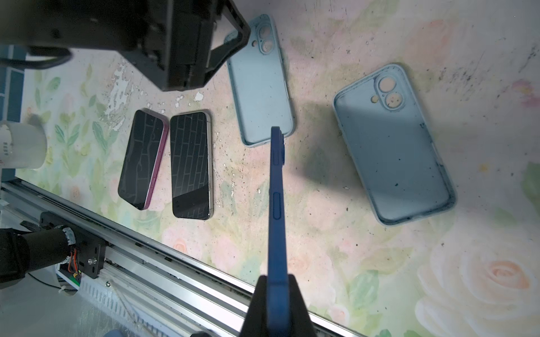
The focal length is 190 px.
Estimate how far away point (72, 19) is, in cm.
7.9
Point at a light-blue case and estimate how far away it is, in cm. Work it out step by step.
Location: (400, 167)
Edges: (363, 78), (420, 217)
Apparent span = sqrt((420 - 363)^2 + (217 - 78)^2) = 150 px
True span ≈ 15.4 cm
Depth = focal length * true span / apparent span = 190 * 15.4 / 150 = 19.5 cm
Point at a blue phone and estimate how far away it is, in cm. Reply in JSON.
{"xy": [278, 308], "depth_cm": 6.4}
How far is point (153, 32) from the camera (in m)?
0.10
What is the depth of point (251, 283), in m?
0.26
